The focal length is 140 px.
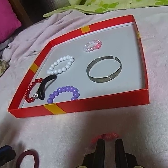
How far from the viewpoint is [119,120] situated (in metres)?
0.166

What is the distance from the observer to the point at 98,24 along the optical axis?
361 millimetres

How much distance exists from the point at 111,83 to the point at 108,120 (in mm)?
62

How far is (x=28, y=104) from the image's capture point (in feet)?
0.918

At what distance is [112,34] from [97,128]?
0.804ft

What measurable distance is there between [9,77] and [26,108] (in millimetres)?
349

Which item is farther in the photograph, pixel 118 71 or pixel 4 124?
pixel 4 124

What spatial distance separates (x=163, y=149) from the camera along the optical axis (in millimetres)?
115

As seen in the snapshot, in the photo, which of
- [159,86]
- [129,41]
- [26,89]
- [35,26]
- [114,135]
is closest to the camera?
[114,135]

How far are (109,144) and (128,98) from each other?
60mm

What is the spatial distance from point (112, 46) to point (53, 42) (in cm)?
21.9

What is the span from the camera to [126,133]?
149 mm

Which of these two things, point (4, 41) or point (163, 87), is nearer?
point (163, 87)

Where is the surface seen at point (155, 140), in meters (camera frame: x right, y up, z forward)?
(0.078, -0.061, 0.127)

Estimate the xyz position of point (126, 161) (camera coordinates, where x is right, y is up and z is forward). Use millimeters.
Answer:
(27, -50, 77)

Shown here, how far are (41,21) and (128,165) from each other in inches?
32.51

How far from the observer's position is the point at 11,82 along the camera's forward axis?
17.12 inches

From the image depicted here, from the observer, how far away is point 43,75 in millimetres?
328

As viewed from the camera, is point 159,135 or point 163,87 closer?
point 159,135

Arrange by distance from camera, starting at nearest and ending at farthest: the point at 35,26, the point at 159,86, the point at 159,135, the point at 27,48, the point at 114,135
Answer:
the point at 159,135 → the point at 114,135 → the point at 159,86 → the point at 27,48 → the point at 35,26

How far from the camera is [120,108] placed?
0.177 meters

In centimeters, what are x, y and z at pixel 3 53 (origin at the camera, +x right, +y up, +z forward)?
(-46.1, 18.6, 67.5)

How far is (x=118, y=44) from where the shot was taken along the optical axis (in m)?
0.280
